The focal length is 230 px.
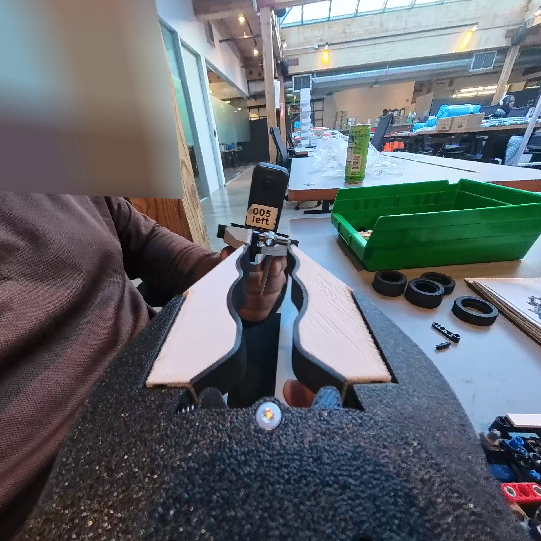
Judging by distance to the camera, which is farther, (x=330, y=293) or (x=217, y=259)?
(x=217, y=259)

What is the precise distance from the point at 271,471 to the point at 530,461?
0.209m

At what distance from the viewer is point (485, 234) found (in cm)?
35.8

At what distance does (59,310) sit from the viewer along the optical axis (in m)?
0.182

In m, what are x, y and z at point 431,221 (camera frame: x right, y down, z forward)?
(0.241, -0.074, 0.340)

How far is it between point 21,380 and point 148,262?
23.7 cm

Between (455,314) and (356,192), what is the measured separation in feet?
1.060

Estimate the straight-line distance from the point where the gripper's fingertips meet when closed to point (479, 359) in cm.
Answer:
25.7

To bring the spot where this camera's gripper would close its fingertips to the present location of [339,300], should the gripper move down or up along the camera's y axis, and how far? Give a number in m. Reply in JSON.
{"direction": "down", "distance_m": 0.026}

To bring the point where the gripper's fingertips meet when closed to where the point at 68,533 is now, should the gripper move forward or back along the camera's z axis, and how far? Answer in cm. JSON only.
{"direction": "back", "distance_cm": 11.6}

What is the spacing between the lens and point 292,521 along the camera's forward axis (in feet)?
0.124

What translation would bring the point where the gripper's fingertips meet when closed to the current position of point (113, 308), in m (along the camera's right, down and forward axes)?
(-0.163, 0.054, 0.083)

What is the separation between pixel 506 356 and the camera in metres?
0.236

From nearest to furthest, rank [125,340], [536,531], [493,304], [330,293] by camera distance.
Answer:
[330,293] → [536,531] → [125,340] → [493,304]

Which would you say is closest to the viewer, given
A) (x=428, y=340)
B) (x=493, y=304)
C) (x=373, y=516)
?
(x=373, y=516)

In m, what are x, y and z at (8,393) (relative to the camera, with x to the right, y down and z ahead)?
(-0.160, 0.075, 0.139)

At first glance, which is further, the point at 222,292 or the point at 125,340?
the point at 125,340

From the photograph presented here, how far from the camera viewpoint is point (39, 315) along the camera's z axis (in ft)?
0.544

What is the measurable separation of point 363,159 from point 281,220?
7.110 feet

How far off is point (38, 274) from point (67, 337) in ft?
0.179

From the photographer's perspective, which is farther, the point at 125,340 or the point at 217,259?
the point at 217,259

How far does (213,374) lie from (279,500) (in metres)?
0.033

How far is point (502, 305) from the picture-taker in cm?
28.5

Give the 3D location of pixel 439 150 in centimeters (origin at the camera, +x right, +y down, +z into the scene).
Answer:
(223.8, -159.2, 300.8)

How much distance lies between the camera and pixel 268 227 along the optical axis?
30.8 centimetres

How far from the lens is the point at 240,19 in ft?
16.180

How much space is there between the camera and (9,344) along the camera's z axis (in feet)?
0.474
